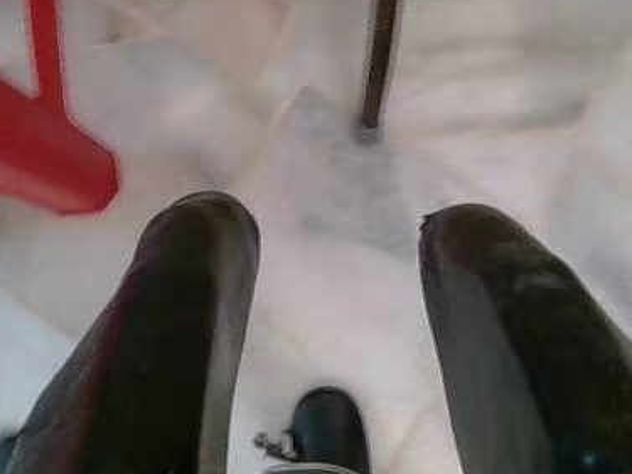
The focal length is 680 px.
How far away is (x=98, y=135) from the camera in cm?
69.9

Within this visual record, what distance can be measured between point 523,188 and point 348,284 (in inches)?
7.84

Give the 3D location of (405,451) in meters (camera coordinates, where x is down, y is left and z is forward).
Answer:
(0.200, -0.084, 0.655)

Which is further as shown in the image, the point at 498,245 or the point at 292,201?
the point at 292,201

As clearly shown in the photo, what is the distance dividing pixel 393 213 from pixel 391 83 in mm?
134

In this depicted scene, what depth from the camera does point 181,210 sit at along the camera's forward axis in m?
0.09

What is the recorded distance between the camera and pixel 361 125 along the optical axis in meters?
0.69

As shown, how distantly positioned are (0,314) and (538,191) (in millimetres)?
553

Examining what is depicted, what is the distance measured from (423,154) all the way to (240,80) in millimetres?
204

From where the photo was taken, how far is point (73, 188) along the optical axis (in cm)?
61.9

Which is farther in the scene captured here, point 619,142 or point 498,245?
point 619,142

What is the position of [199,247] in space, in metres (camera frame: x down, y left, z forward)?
(0.001, 0.014, 0.079)

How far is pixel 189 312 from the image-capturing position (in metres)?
0.07

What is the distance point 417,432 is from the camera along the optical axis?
2.151 feet

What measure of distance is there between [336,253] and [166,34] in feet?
0.96

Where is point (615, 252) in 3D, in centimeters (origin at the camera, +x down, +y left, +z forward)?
(1.4, -29.3, 66.7)

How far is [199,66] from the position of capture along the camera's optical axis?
698 mm

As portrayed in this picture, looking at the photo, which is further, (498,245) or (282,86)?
(282,86)

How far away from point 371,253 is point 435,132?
139mm

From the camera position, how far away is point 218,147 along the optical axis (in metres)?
0.69

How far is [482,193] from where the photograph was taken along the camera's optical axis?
2.219ft
